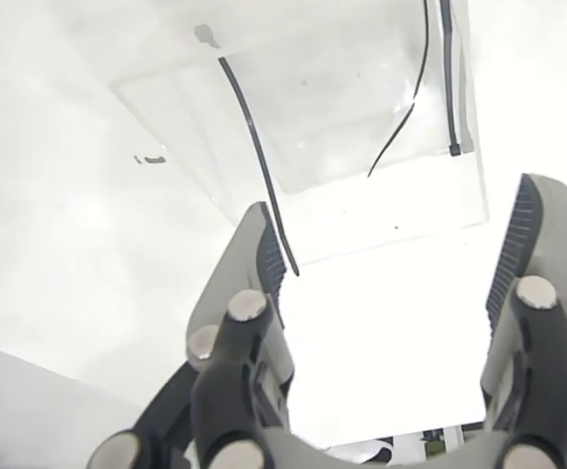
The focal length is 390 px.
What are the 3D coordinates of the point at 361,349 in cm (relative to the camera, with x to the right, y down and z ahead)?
(6.8, 9.5, 32.7)

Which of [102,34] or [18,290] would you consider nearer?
[102,34]

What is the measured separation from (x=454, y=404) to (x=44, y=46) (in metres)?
0.47

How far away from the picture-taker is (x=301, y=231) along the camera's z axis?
215 mm

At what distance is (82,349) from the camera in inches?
13.38

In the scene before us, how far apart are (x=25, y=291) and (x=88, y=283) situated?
0.117 feet

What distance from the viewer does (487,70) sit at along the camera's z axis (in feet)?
0.43

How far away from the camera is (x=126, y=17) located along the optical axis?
0.14 metres

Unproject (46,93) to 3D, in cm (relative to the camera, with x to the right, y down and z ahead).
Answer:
(-8.1, -5.3, 16.6)

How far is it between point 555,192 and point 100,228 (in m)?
0.21

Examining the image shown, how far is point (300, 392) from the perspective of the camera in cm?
40.6

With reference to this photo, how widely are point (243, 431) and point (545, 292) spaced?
0.06 metres

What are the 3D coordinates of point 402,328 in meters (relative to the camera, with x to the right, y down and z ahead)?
(0.094, 0.072, 0.295)

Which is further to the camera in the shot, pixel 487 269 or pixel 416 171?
pixel 487 269

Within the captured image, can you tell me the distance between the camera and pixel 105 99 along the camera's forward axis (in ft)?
0.54

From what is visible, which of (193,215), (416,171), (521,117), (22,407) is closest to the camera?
(521,117)

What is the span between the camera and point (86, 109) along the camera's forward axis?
17.0 cm

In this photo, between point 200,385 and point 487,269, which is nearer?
point 200,385

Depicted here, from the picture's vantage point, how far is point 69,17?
14.1 cm

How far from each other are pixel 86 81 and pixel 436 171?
143mm

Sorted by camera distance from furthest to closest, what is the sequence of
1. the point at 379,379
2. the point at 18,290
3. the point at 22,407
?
the point at 22,407 → the point at 379,379 → the point at 18,290

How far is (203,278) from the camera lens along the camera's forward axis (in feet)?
0.85

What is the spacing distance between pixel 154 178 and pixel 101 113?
1.37 inches
